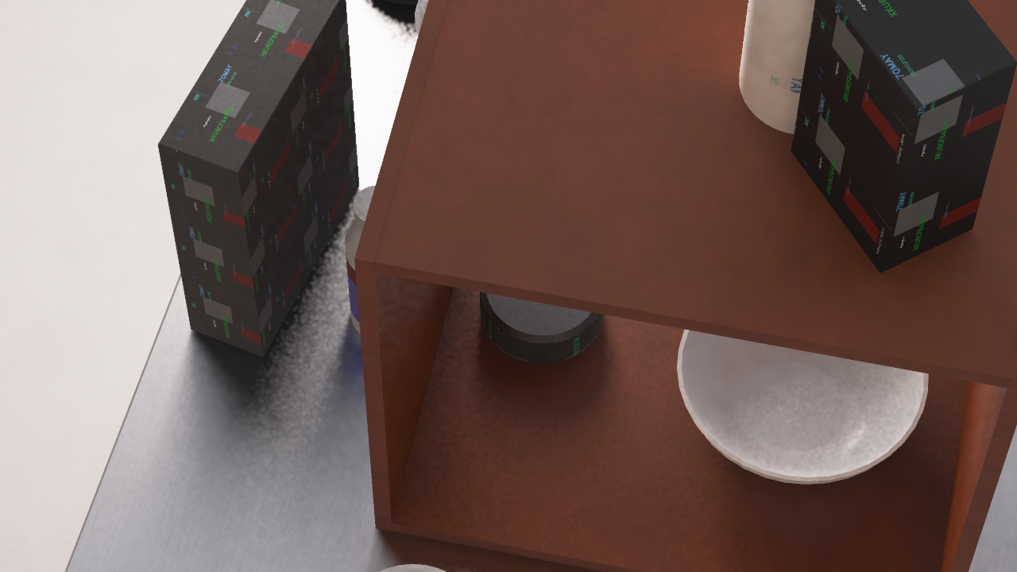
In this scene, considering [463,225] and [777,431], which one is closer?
[463,225]

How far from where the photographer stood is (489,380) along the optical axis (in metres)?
1.878

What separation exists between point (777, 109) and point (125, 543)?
0.545 meters

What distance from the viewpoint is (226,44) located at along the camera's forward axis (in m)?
1.762

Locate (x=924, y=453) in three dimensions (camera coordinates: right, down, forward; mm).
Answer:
(278, 112, 1850)

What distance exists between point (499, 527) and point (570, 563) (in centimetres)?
5.2

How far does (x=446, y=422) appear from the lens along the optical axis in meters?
1.860

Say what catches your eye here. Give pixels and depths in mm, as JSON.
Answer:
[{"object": "box", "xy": [261, 166], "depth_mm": 1749}]

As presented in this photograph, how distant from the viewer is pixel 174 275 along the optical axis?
264.5 centimetres

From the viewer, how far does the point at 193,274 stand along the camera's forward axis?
184.2 centimetres

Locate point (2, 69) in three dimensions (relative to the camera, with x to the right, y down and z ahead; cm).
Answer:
(-50.7, -21.7, 277.3)

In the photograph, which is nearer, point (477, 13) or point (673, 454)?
point (477, 13)

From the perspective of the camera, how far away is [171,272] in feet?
8.682

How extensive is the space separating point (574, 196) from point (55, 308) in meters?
1.153

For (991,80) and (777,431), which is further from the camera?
(777,431)

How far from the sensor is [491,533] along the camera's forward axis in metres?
1.816

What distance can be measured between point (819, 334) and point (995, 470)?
6.06 inches

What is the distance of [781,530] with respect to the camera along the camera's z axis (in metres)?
1.819
